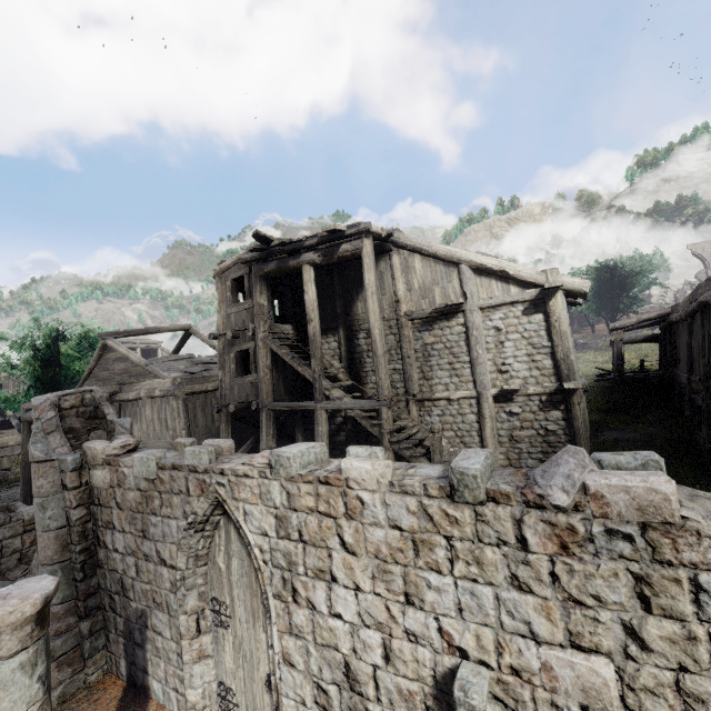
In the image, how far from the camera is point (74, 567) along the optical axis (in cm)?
703

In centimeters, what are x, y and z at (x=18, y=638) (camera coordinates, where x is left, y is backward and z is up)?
(305, -322, -256)

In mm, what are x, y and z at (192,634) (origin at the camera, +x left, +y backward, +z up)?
(2675, -5844, -4593)

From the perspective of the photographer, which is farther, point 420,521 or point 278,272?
point 278,272

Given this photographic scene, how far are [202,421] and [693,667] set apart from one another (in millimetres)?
17688

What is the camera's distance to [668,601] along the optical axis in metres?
2.91

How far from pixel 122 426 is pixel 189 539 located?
12.1 feet

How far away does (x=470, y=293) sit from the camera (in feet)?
38.3

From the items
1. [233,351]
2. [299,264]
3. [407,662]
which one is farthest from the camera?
[233,351]

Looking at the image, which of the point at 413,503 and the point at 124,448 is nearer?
the point at 413,503

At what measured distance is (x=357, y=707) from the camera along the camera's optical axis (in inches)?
170

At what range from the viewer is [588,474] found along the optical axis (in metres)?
3.20

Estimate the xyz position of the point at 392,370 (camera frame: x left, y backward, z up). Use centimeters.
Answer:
(-137, -1305, -55)

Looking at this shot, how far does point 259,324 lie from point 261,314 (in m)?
0.38

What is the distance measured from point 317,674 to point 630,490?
4393mm

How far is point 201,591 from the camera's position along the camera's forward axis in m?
5.99

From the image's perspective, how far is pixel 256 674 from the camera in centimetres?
544

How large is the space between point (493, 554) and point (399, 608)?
135cm

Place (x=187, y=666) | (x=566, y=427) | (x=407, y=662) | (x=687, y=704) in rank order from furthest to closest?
(x=566, y=427) > (x=187, y=666) > (x=407, y=662) > (x=687, y=704)

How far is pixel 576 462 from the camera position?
11.1 feet

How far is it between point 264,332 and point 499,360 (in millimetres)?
8131

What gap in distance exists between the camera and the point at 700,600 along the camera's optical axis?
281cm

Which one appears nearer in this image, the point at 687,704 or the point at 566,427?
the point at 687,704
